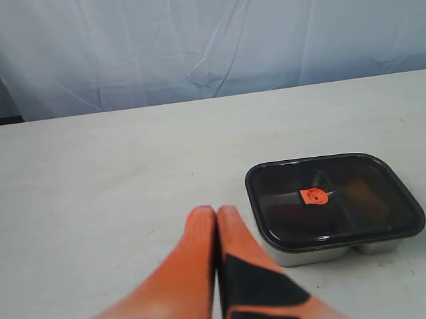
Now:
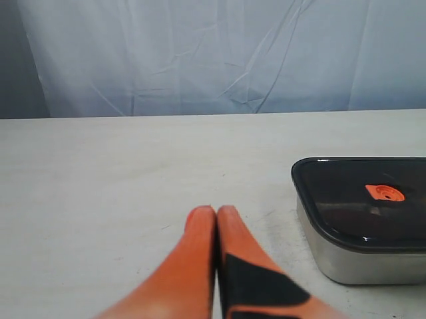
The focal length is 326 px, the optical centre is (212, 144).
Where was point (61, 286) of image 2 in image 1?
[77, 295]
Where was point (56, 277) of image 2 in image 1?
[71, 289]
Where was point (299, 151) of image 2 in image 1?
[254, 140]
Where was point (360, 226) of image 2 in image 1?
[293, 231]
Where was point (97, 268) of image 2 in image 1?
[101, 277]
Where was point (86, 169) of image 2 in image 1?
[71, 181]
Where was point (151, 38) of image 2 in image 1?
[108, 36]
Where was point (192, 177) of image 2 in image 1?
[165, 179]
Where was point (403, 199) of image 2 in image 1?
[326, 200]
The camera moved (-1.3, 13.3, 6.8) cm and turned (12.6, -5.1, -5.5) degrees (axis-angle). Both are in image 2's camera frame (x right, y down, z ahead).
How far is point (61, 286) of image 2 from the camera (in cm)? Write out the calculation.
Match in image 1: (77, 295)
Lens distortion: small
Corrected for the turn = (77, 295) rotated by (-12.6, 5.1, 5.5) degrees = (76, 371)
Disparity in y = 371 − 286 = 85 px
Pixels from centre = 371 − 144 = 227 px
Depth = (focal length × move down − pixels from centre × move ahead) ÷ disparity = (326 × 13.3 − 227 × 6.8) ÷ 85 = (4335.8 − 1543.6) ÷ 85 = 2792.2 ÷ 85 = 32.8 cm
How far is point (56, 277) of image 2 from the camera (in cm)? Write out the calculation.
Match in image 1: (71, 289)
Lens distortion: small
Corrected for the turn = (71, 289) rotated by (-12.6, 5.1, 5.5) degrees = (71, 363)
Disparity in y = 363 − 277 = 86 px
Pixels from centre = 363 − 144 = 219 px
Depth = (focal length × move down − pixels from centre × move ahead) ÷ disparity = (326 × 13.3 − 219 × 6.8) ÷ 86 = (4335.8 − 1489.2) ÷ 86 = 2846.6 ÷ 86 = 33.1 cm
